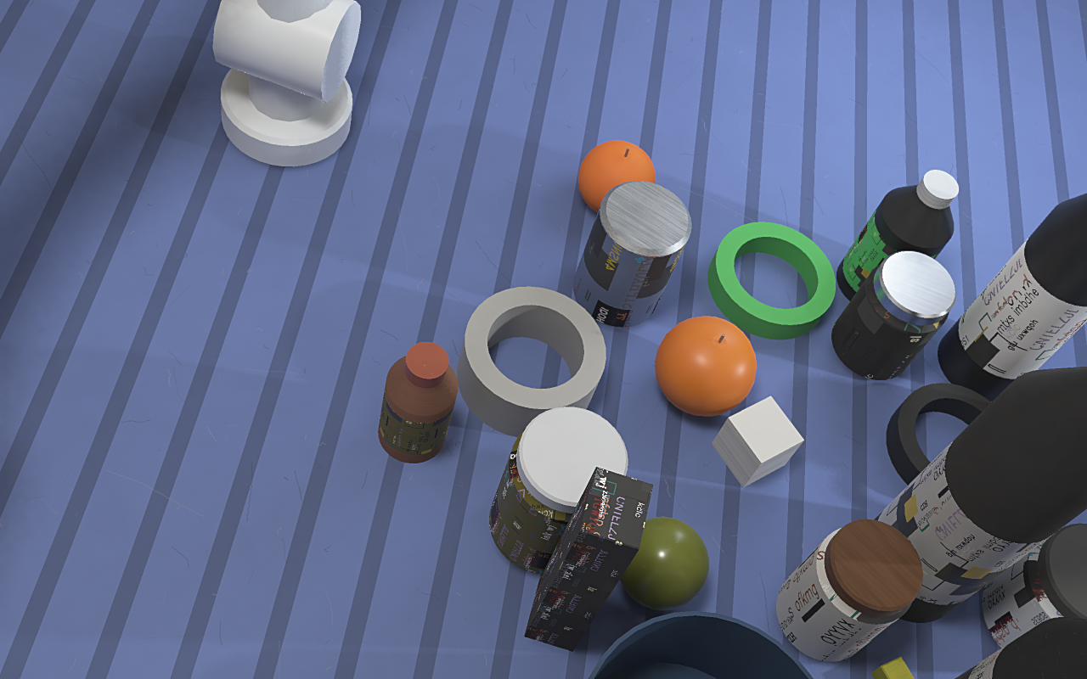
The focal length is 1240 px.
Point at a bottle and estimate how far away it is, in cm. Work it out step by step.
Pixel: (418, 404)
Endpoints: (384, 394), (451, 410)
Apparent size = √((451 − 384)² + (410 − 394)²) = 69 px
Actual size ≈ 4.9 cm
Depth = focal length × actual size / apparent size = 1240 × 4.9 / 69 = 88.1 cm
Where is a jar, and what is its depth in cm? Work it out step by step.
Pixel: (893, 315)
Endpoints: (854, 371), (934, 260)
Apparent size = √((934 − 854)² + (371 − 260)²) = 137 px
Actual size ≈ 11.3 cm
Depth = focal length × actual size / apparent size = 1240 × 11.3 / 137 = 102.3 cm
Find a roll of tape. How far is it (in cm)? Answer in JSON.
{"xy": [539, 324], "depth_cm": 100.0}
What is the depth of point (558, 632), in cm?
86.0
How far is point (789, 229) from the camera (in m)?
1.101
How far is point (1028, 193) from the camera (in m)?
1.217
